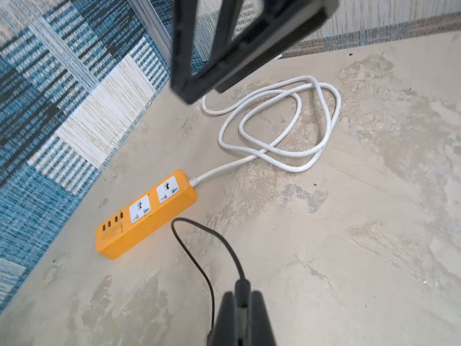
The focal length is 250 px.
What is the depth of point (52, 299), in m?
0.375
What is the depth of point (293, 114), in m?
0.423
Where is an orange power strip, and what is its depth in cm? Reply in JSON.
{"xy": [168, 199], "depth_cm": 36.8}
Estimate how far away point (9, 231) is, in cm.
43.4
